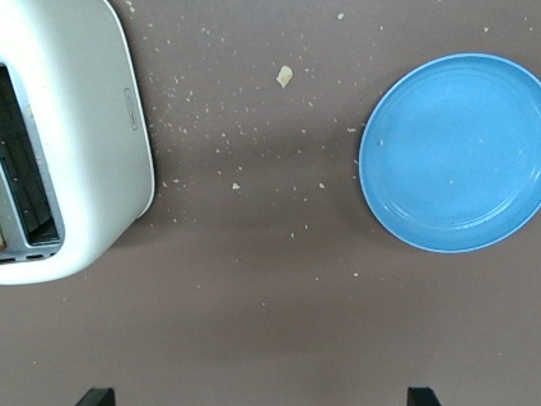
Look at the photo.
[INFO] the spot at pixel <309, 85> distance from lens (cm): 47.8
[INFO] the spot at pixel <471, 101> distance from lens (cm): 46.9
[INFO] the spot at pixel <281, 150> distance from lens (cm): 50.0
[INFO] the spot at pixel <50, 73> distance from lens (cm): 33.3
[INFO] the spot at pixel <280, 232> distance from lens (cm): 52.9
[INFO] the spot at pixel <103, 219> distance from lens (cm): 38.2
